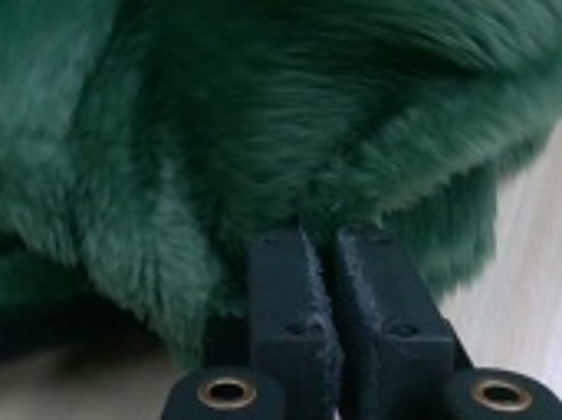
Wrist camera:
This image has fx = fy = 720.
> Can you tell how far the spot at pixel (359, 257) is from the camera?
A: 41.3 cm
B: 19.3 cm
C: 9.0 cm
C
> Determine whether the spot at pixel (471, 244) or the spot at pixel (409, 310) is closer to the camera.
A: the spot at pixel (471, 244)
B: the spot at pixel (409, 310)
B
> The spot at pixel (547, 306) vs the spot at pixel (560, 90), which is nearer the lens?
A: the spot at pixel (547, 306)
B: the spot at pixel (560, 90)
B
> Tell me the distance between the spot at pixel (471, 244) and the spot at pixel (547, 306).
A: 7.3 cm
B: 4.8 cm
B
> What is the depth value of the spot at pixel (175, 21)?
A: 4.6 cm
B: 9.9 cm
B
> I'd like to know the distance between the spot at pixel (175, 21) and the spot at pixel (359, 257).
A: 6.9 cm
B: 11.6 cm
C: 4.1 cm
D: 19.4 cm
C
